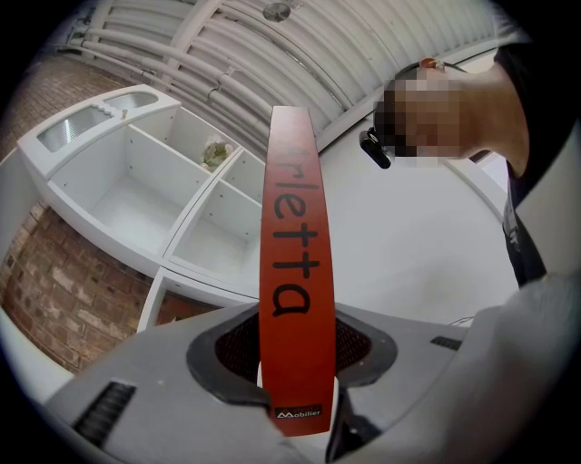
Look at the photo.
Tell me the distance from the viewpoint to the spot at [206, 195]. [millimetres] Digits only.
373

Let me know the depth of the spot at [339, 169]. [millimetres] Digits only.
1021

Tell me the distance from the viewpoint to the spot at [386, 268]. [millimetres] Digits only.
465

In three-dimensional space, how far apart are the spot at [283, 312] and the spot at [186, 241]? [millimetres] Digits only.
494

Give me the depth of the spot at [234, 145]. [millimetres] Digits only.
603

